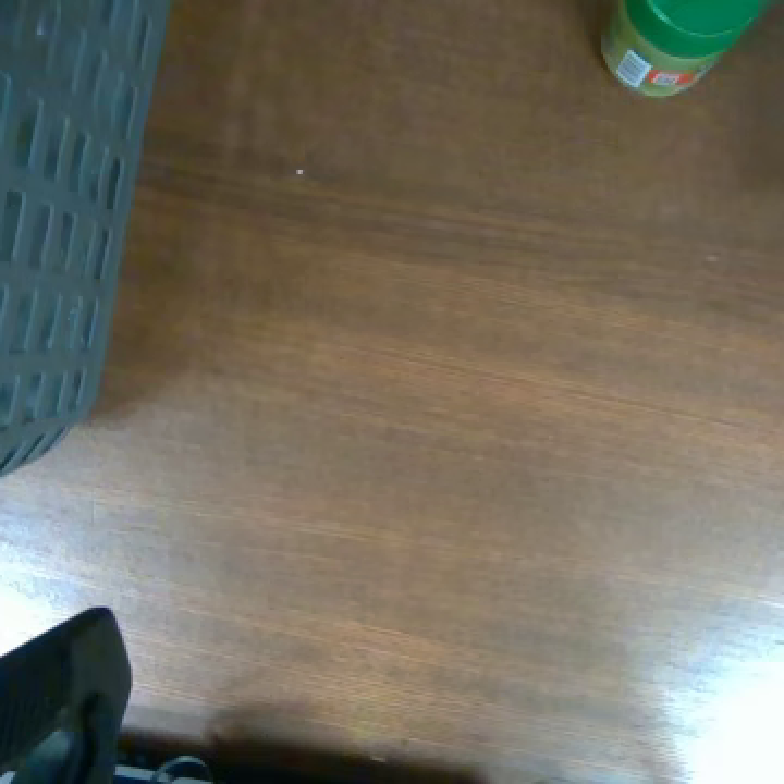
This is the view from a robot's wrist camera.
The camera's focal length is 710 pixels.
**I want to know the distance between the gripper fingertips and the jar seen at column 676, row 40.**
~340 millimetres.

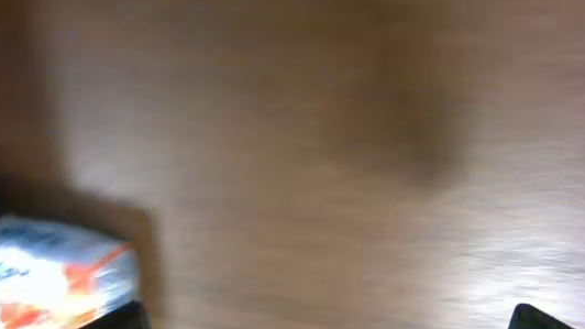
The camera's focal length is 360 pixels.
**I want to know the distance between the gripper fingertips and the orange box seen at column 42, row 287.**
~113 millimetres.

